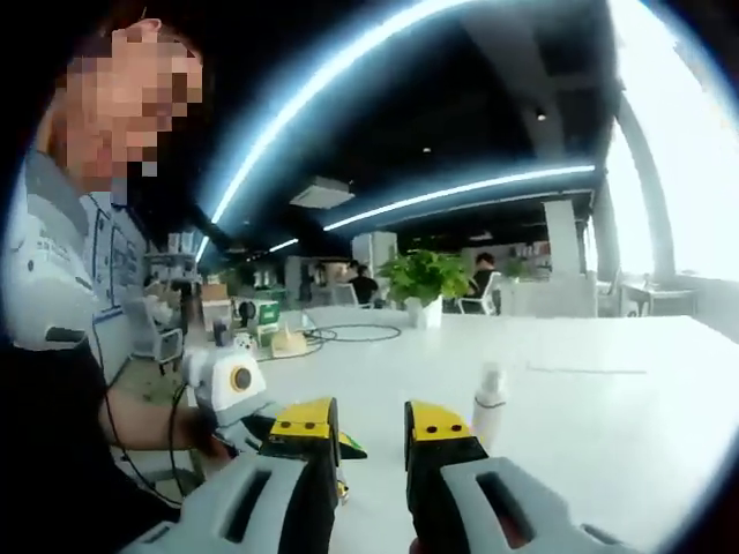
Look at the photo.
Q1. Given the bottle and the green plant @ x=427, y=276, return the one farther from the camera.
A1. Probably the green plant.

Q2. is the green plant @ x=427, y=276 over 5.3 inches wide
Answer yes or no.
A2. yes

Q3. I need the length of the green plant @ x=427, y=276. A rough figure will do.
A3. Somewhere around 11 inches.

